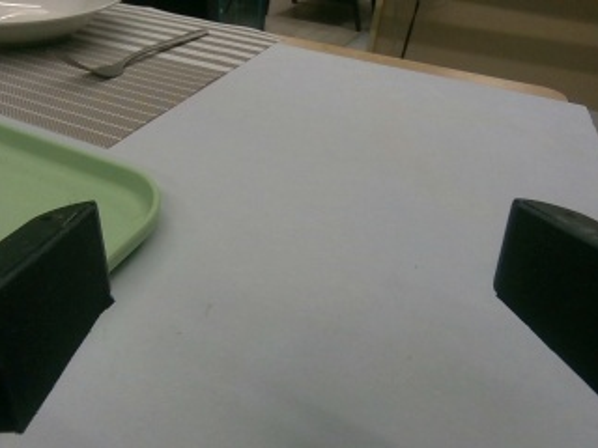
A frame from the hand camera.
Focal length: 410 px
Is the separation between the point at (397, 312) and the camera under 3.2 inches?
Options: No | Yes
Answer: No
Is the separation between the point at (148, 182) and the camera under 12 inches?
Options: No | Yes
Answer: Yes
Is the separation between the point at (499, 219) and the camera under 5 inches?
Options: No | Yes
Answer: No
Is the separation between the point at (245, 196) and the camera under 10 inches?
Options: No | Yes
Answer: Yes
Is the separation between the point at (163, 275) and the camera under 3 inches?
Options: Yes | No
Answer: No
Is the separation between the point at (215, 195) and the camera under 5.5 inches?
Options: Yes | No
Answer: No
